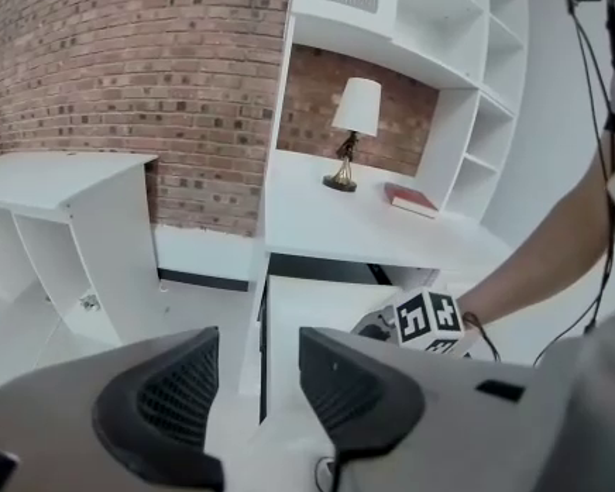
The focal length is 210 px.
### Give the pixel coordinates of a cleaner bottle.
No cleaner bottle in view, so I can't say.

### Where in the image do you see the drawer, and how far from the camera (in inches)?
(303, 316), 17.4 inches

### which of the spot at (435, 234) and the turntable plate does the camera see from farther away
I can't tell, because I don't see any turntable plate.

